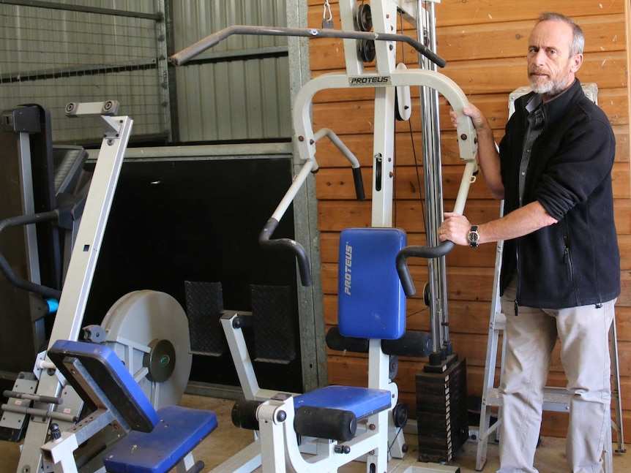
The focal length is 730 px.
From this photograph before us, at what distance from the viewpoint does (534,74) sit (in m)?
2.50

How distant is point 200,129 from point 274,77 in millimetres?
691

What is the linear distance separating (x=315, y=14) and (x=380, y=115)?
0.91m

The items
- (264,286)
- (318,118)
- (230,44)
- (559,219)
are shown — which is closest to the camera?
(559,219)

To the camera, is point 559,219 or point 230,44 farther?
point 230,44

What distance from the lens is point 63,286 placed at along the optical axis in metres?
3.16

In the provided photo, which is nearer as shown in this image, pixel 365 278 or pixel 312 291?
pixel 365 278

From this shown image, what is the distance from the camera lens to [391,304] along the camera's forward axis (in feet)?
9.12

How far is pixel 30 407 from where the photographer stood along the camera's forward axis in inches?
114

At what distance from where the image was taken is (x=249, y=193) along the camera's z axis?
12.7 feet

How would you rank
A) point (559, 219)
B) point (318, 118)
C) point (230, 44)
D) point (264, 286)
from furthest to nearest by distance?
1. point (230, 44)
2. point (318, 118)
3. point (264, 286)
4. point (559, 219)

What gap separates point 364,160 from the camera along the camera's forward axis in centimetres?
352

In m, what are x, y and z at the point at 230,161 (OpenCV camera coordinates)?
(-0.46, -0.40, 3.89)

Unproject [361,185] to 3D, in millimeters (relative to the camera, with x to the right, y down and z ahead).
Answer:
(200, -220, 3123)

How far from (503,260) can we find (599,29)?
1.09 meters

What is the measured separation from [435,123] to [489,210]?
20.6 inches

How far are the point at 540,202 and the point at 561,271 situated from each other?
0.88 ft

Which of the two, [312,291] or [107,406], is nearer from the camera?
[107,406]

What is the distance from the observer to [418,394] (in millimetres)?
3072

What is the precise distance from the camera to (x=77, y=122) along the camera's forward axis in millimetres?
5148

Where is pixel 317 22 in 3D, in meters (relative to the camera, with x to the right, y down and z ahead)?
(0.01, -1.03, 3.48)

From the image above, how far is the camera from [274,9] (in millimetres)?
4676

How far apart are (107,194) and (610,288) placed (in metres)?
1.98
